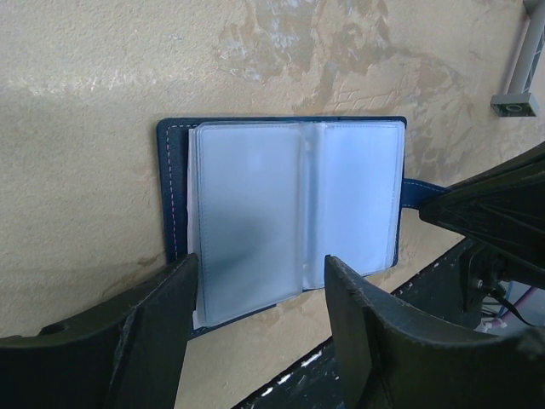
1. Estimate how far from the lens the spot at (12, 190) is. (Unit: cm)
11
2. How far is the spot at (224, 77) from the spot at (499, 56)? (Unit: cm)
30
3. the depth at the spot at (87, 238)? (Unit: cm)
13
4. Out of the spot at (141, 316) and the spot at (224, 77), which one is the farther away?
spot at (224, 77)
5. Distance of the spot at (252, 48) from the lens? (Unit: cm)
15
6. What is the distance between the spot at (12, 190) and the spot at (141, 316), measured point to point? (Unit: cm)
7
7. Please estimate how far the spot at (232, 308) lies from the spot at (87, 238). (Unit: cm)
7
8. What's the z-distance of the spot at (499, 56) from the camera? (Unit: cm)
31
